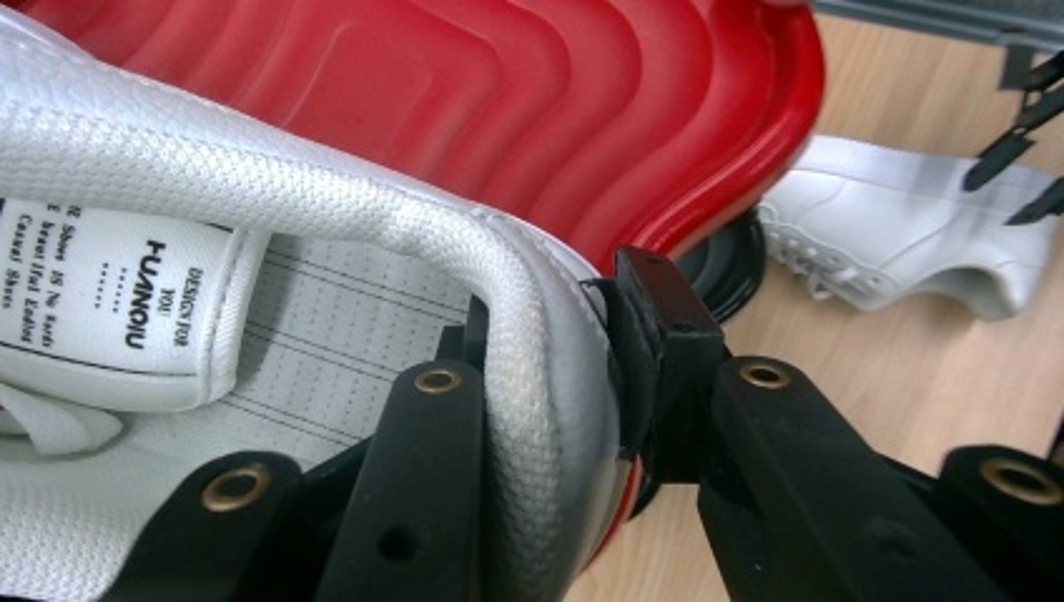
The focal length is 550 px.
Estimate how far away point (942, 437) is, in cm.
42.4
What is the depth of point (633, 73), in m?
0.213
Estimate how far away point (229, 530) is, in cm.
5.3
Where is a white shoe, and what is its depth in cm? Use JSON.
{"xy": [877, 229], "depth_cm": 39.4}
